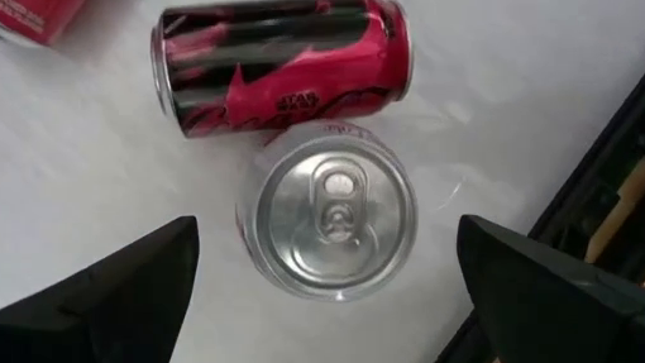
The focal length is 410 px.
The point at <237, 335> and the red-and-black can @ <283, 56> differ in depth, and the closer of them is the red-and-black can @ <283, 56>.
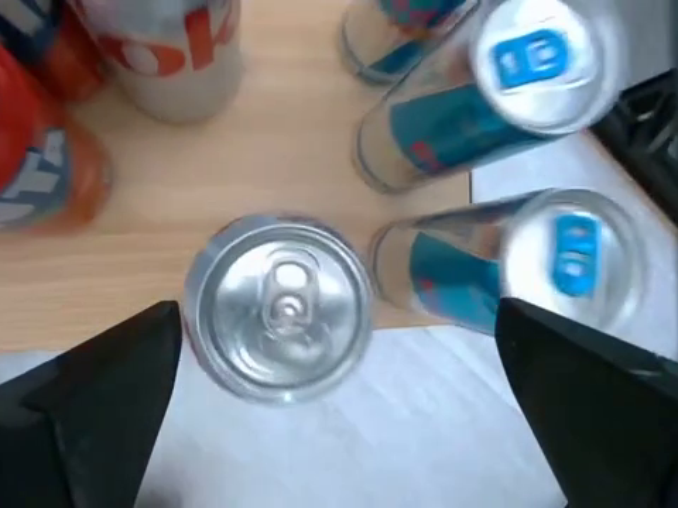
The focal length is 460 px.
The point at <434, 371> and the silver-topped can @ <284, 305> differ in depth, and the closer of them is the silver-topped can @ <284, 305>.
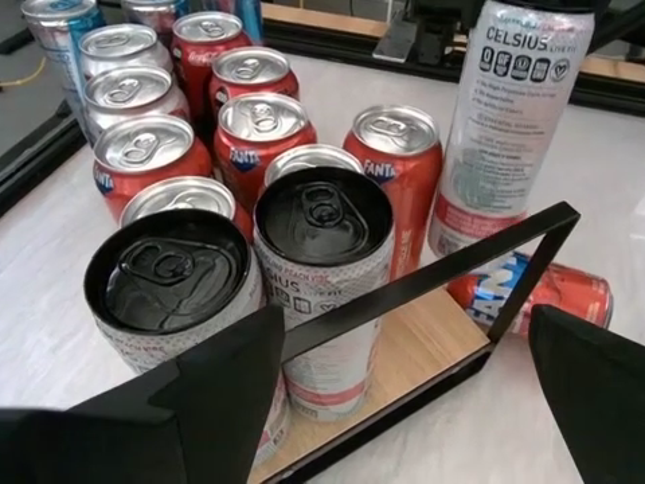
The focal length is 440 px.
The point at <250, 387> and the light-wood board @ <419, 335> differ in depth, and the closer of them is the point at <250, 387>.
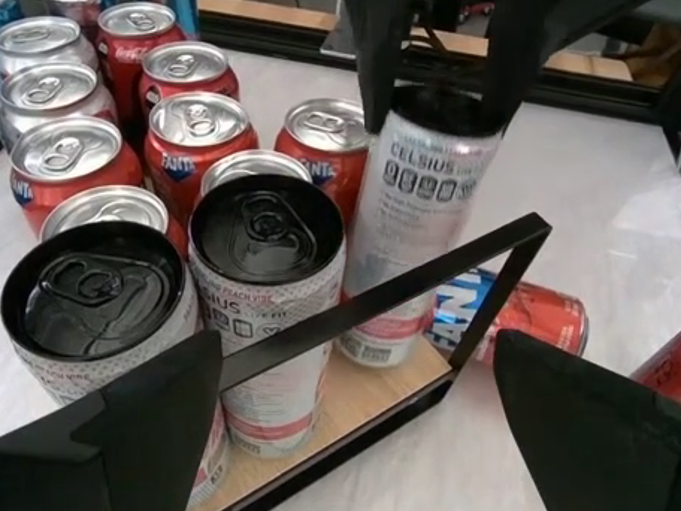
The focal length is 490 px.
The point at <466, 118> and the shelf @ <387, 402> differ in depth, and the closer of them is the point at <466, 118>.
